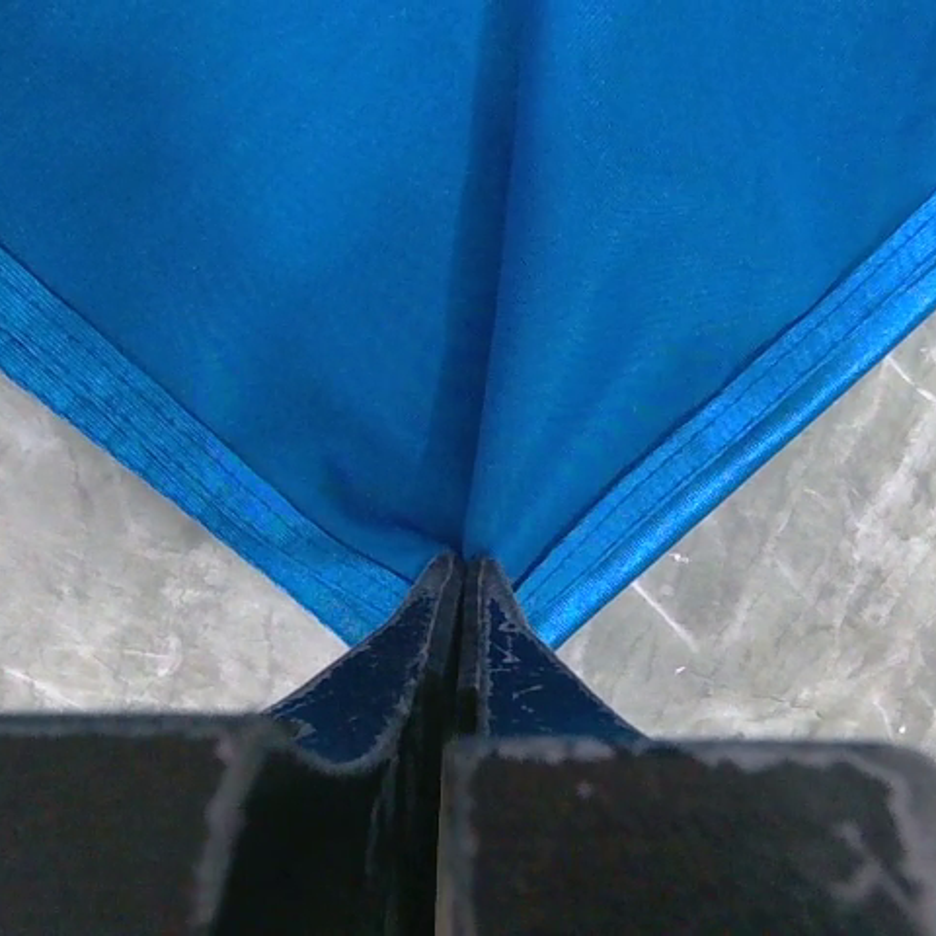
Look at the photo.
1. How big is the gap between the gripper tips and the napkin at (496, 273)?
Approx. 5.2 cm.
